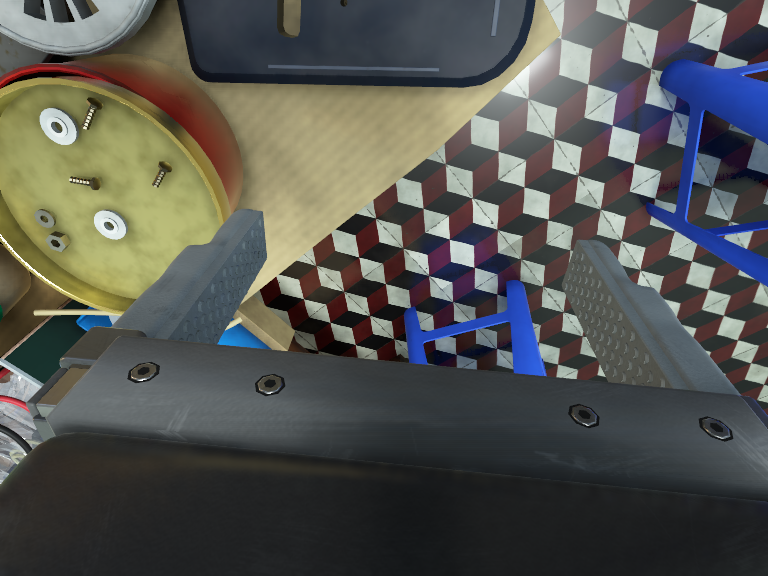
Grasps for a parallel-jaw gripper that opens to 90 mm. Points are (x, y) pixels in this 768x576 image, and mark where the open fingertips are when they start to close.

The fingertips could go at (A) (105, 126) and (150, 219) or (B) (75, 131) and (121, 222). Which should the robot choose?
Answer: B

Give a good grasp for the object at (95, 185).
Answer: [[80, 155], [97, 204]]

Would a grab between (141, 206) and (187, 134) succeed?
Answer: No

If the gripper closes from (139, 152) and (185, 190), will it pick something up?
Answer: Yes

